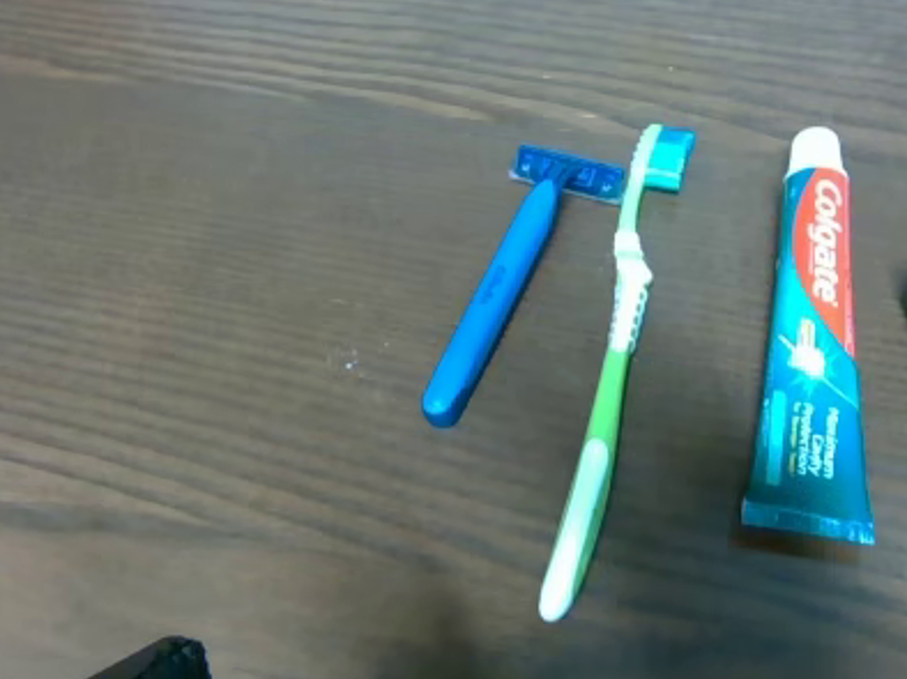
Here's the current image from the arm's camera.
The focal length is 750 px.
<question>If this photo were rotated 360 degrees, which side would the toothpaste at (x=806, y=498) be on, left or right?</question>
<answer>right</answer>
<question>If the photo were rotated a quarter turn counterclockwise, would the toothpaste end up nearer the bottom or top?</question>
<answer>top</answer>
